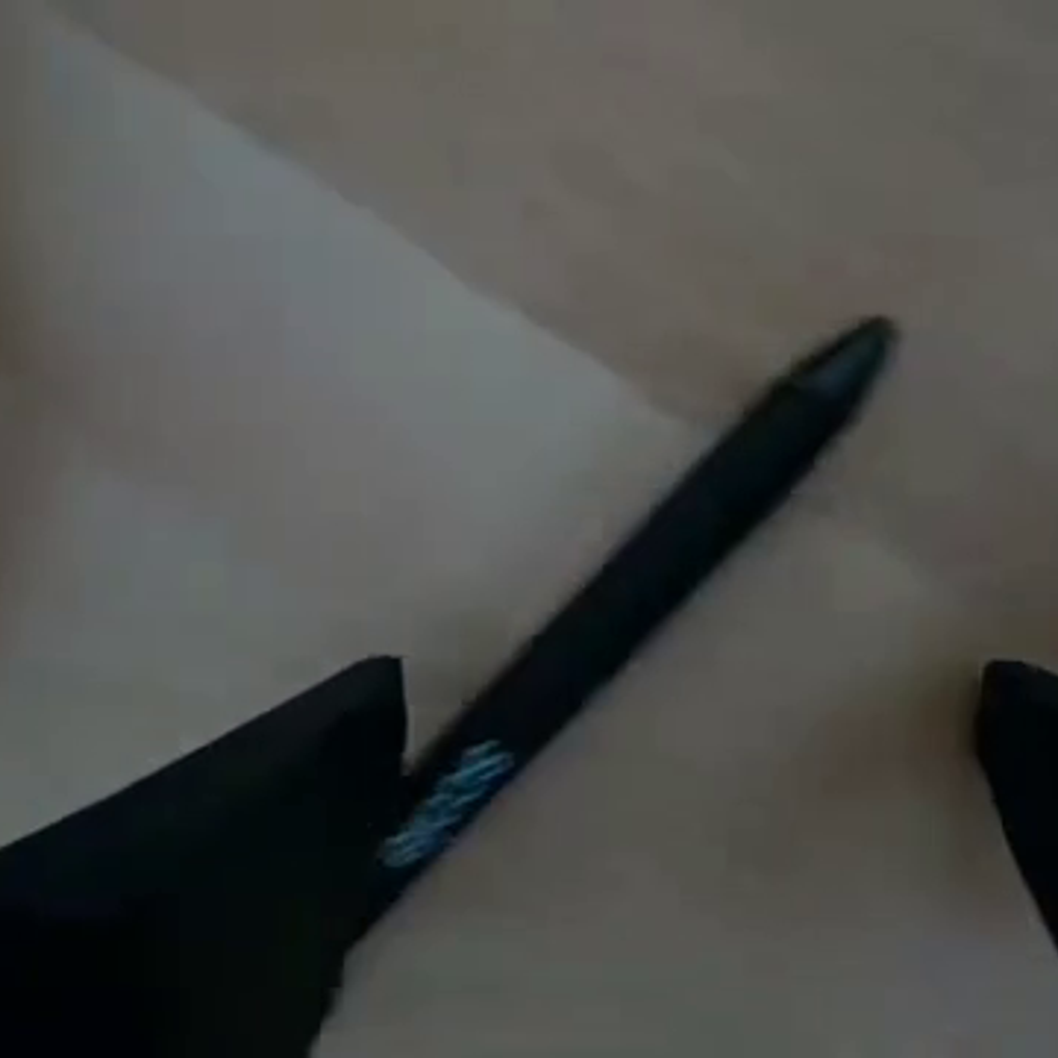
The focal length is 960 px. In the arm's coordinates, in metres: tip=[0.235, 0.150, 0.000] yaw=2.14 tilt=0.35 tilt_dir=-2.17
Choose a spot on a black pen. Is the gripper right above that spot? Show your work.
Black pen: at (648, 589)
Spot straight below the gripper: (706, 689)
Error right in the image ≈ -0.006 m
Error up in the image ≈ 0.012 m
Image right, in the arm's axes = (cos(yaw), sin(yaw)) = (cos(2.14), sin(2.14)) = (-0.539, 0.842)
Image up, in the arm's axes = (-sin(yaw), cos(yaw)) = (-0.842, -0.539)
Move = error right · image right + error up · image up = -0.006 · (-0.539, 0.842) + 0.012 · (-0.842, -0.539) = (-0.007, -0.012) m
New position = tip + move = (0.235, 0.150) + (-0.007, -0.012) = (0.228, 0.138) m
Length of the move = √((-0.007)² + (-0.012)²) = 0.014 m
Lined up (within 0.02 m)? 0.014 < 0.02, so yes
